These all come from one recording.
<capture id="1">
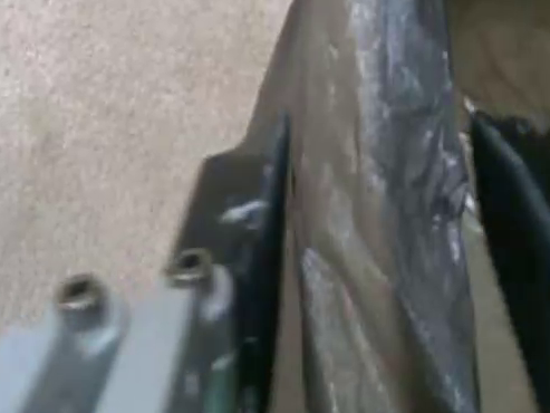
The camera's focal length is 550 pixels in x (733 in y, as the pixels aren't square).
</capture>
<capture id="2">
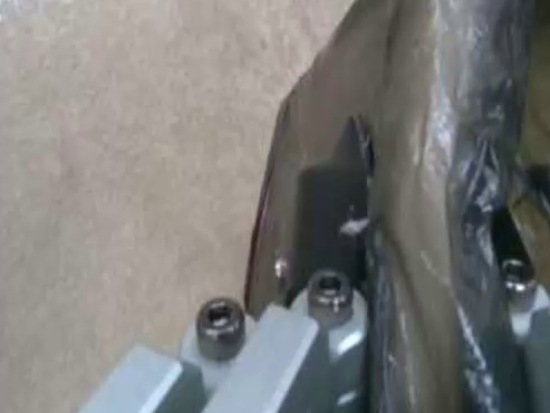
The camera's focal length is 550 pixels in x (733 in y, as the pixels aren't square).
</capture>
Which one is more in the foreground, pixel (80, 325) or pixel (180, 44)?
Pixel (80, 325).
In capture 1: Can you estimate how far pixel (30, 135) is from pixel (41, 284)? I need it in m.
About 0.055 m.
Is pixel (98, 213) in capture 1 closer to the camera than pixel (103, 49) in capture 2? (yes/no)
Yes.
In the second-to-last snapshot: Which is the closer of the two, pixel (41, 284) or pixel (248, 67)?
Pixel (41, 284).
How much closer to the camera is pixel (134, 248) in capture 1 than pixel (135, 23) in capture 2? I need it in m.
0.156 m.
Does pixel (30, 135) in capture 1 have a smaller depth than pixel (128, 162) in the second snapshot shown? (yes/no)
Yes.
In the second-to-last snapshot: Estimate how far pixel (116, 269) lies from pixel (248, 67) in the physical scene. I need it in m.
About 0.110 m.
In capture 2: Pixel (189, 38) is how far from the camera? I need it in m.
About 0.445 m.
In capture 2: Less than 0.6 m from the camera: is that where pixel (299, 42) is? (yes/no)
Yes.
